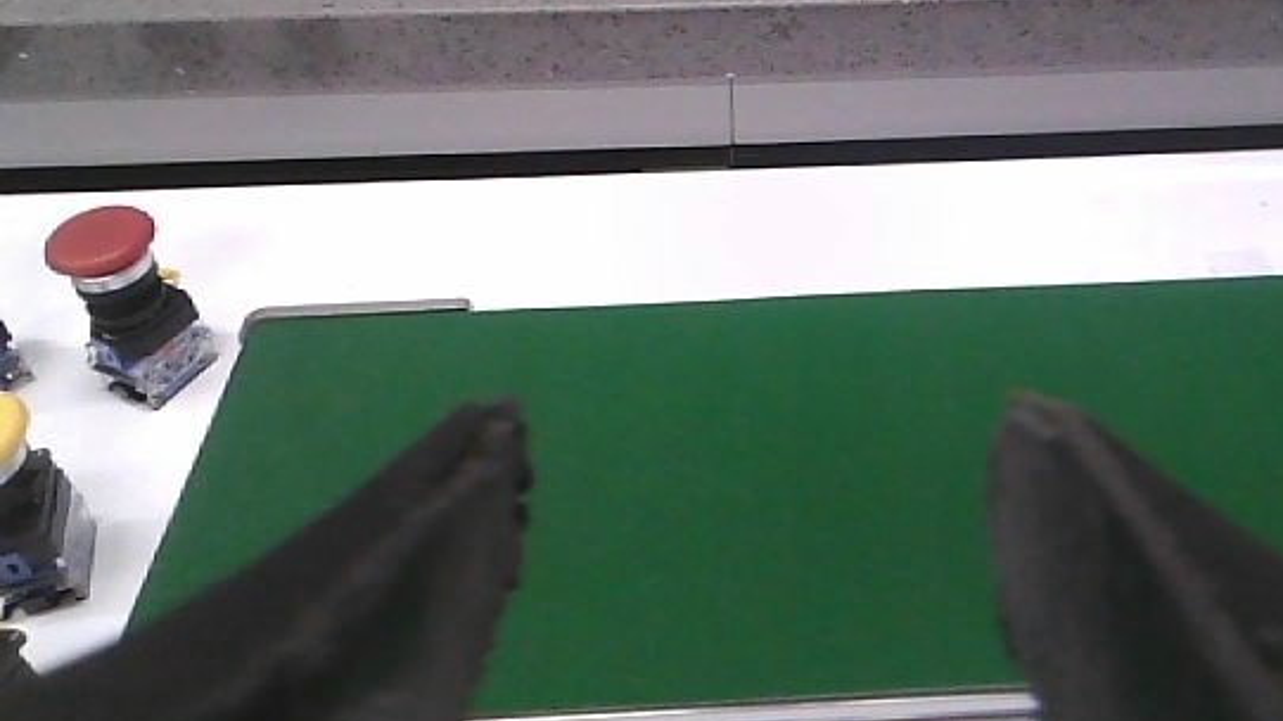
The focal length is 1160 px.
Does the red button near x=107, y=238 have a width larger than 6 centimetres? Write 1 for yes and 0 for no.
0
